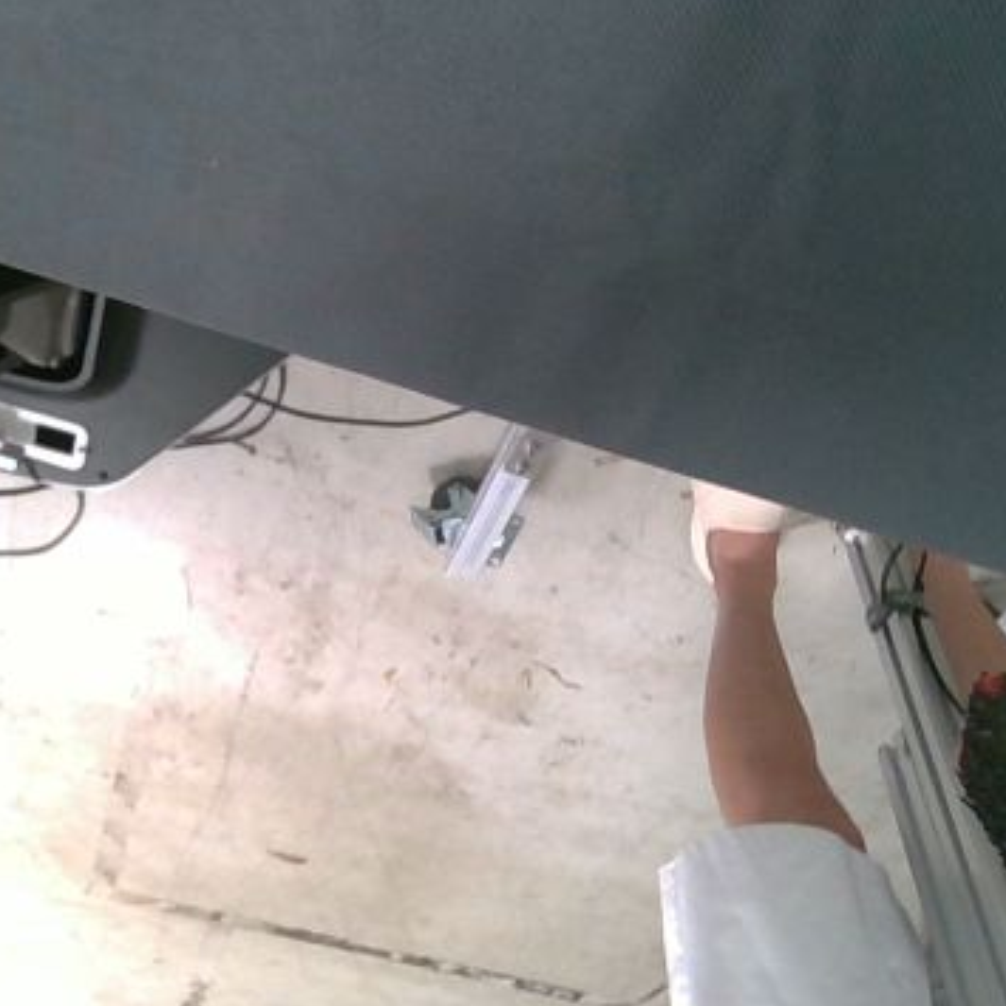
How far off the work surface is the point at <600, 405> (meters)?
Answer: 0.000 meters
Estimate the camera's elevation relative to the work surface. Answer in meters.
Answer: 0.196 meters
